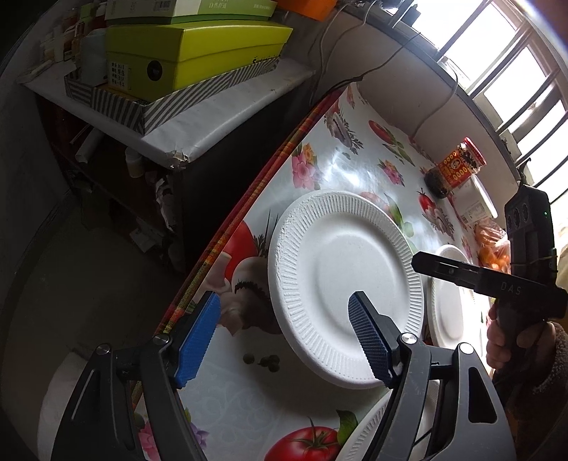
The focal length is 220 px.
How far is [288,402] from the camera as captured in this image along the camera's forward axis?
11.9cm

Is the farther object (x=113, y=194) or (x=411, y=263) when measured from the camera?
(x=113, y=194)

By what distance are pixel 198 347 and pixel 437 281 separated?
0.271m

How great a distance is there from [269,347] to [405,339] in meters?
0.093

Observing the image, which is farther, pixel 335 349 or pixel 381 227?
pixel 381 227

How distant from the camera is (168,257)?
0.682 meters

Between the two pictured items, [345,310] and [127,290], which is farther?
[127,290]

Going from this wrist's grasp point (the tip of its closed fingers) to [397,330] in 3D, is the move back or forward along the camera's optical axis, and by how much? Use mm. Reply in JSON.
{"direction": "back", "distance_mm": 53}

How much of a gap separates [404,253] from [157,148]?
0.899 feet

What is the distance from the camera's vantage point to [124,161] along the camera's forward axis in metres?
0.420

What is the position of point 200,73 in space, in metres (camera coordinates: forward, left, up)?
(0.176, 0.089, 0.179)

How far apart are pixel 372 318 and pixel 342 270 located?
9.5 cm

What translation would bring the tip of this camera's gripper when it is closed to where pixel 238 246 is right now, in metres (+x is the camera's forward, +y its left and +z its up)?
(0.013, 0.029, 0.028)

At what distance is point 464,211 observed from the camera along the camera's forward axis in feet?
1.182

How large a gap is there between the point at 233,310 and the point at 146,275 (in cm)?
70.2

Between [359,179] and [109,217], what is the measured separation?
0.884m

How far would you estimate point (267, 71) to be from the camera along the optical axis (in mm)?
324

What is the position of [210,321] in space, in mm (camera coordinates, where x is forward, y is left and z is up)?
(99, 36, -42)

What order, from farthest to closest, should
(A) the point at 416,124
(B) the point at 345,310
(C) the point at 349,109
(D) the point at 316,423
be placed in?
(A) the point at 416,124 > (C) the point at 349,109 > (B) the point at 345,310 > (D) the point at 316,423

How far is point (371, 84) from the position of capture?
410mm

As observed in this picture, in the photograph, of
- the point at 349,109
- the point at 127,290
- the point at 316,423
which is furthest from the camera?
the point at 127,290

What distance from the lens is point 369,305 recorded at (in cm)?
9.6

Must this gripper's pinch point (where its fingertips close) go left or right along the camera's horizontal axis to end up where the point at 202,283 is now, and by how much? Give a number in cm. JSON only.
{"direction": "left", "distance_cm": 4.7}

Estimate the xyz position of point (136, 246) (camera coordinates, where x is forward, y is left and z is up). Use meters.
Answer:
(0.681, 0.545, -0.032)

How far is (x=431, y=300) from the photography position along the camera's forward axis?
0.650 feet

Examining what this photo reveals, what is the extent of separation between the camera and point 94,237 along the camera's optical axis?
0.620 m

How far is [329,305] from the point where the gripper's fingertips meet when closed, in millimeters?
48
